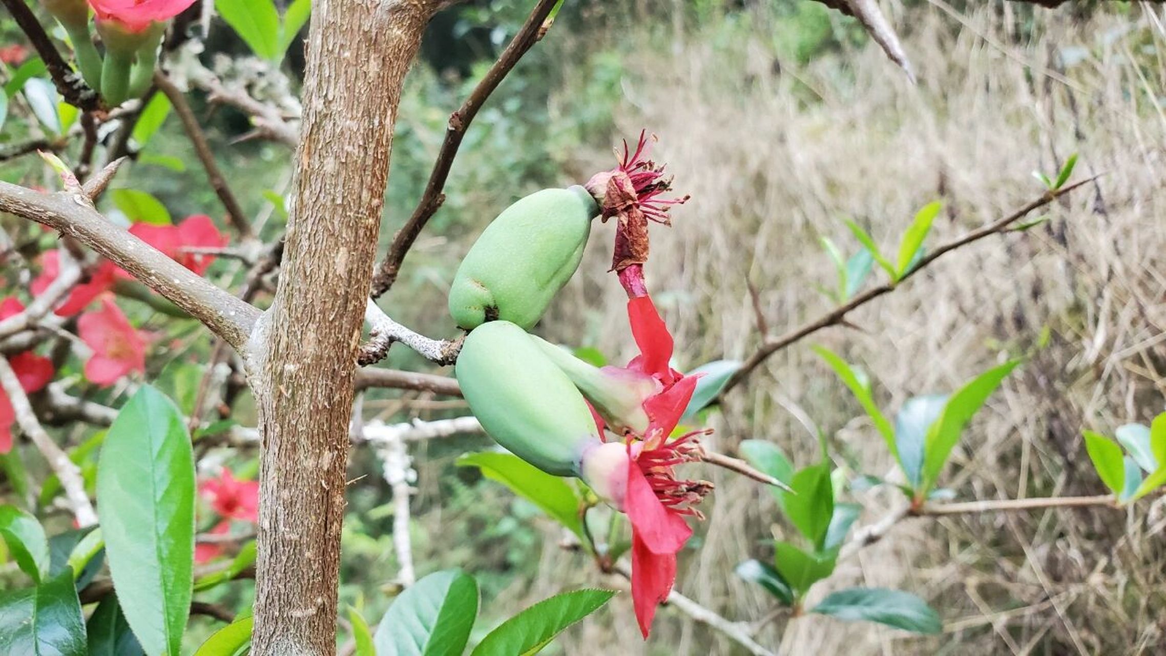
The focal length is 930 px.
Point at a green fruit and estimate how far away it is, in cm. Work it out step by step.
Pixel: (525, 400)
Edges: (470, 333), (580, 471)
Size in the image = sqrt((580 - 470)^2 + (471 - 333)^2) = 176 px
True size: about 2.9 cm
Distance = focal length * true size / size in the image = 930 * 2.9 / 176 = 15.3 cm
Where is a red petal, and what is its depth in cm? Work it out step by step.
Pixel: (649, 580)
Edges: (634, 528), (646, 638)
Size in the image = sqrt((646 - 634)^2 + (638 - 528)^2) = 111 px
True size: about 1.8 cm
Distance = focal length * true size / size in the image = 930 * 1.8 / 111 = 15.1 cm
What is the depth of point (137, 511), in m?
0.19
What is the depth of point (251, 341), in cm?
15.1
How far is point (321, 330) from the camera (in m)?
0.14
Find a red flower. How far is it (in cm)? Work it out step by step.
Pixel: (633, 203)
Edges: (628, 294), (641, 131)
Size in the image = sqrt((641 - 628)^2 + (294 - 131)^2) = 164 px
True size: about 3.1 cm
Distance = focal length * true size / size in the image = 930 * 3.1 / 164 = 17.6 cm
